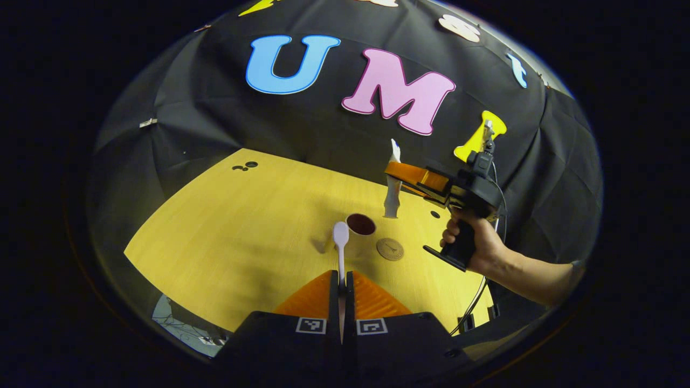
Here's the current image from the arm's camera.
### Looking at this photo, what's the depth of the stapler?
stapler not found

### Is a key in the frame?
no

### At which pixel can you see the round brown coaster, and how far away, in cm?
(390,249), 46.7 cm

### Give me the depth of the cup.
41.0 cm

### The spot at (224,252) to the spot at (375,124), how far?
64.6 cm

